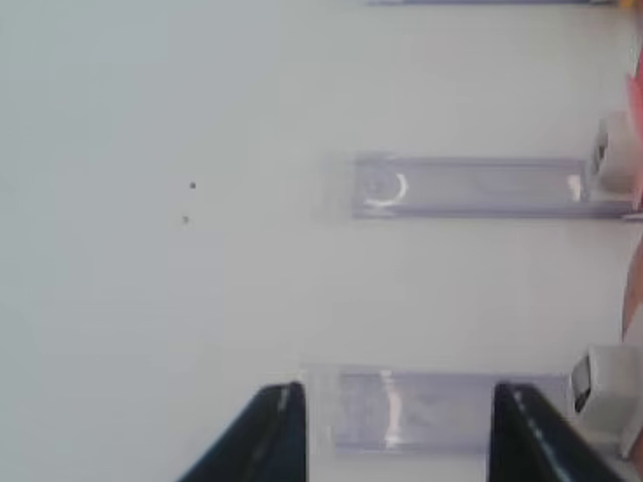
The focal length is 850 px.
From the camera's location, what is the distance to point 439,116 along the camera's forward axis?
425 millimetres

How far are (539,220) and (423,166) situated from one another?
0.061 meters

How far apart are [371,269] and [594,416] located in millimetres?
118

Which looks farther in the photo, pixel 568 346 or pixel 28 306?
pixel 28 306

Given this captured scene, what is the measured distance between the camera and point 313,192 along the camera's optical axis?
0.405 meters

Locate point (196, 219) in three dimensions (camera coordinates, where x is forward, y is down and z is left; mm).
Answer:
(401, -10, 57)

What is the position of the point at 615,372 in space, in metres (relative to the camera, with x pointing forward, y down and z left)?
(0.293, 0.046, -0.102)

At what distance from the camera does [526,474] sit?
0.309ft

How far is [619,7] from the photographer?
457mm

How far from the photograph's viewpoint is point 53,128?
1.446 ft

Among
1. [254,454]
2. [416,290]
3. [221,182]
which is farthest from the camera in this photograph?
[221,182]

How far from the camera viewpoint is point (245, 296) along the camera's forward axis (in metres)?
0.376

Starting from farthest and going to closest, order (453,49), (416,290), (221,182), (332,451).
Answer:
1. (453,49)
2. (221,182)
3. (416,290)
4. (332,451)

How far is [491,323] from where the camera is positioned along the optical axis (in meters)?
0.357

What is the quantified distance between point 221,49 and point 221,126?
0.056 metres

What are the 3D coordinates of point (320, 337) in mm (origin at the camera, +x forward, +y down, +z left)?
(360, 41, 0)

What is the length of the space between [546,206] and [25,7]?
0.311 m

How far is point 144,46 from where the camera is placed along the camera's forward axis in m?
0.470

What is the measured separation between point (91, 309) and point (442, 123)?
0.612 ft

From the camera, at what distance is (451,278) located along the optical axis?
37.1 centimetres

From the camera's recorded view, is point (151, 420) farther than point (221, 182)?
No

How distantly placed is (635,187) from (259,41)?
0.708 ft
